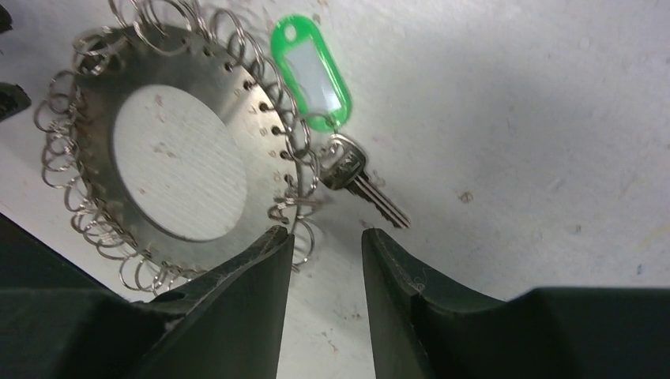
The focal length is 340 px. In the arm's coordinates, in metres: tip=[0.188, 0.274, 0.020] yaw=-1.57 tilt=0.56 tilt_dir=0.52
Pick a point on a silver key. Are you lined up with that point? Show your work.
Silver key: at (345, 175)
Where the gripper would land: (336, 214)
Gap right in the image ~ 0.004 m
Gap up in the image ~ 0.020 m
Image right, in the arm's axes = (cos(yaw), sin(yaw)) = (cos(-1.57), sin(-1.57)) = (0.001, -1.000)
Image up, in the arm's axes = (-sin(yaw), cos(yaw)) = (1.000, 0.001)
Move = gap right * image right + gap up * image up = 0.004 * (0.001, -1.000) + 0.020 * (1.000, 0.001) = (0.020, -0.004) m
Target = tip + move = (0.188, 0.274) + (0.020, -0.004) = (0.208, 0.270) m
Distance to move = sqrt(0.020**2 + (-0.004)**2) = 0.02040 m
Lined up (within 0.02 m)? 0.02040 >= 0.02, so no
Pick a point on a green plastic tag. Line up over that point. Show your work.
Green plastic tag: at (301, 54)
Where the gripper would land: (336, 214)
Gap right in the image ~ -0.016 m
Gap up in the image ~ 0.071 m
Image right, in the arm's axes = (cos(yaw), sin(yaw)) = (cos(-1.57), sin(-1.57)) = (0.001, -1.000)
Image up, in the arm's axes = (-sin(yaw), cos(yaw)) = (1.000, 0.001)
Move = gap right * image right + gap up * image up = -0.016 * (0.001, -1.000) + 0.071 * (1.000, 0.001) = (0.071, 0.016) m
Target = tip + move = (0.188, 0.274) + (0.071, 0.016) = (0.259, 0.290) m
Distance to move = sqrt(0.071**2 + 0.016**2) = 0.073 m
Lined up before the move (within 0.02 m)? 0.073 >= 0.02, so no
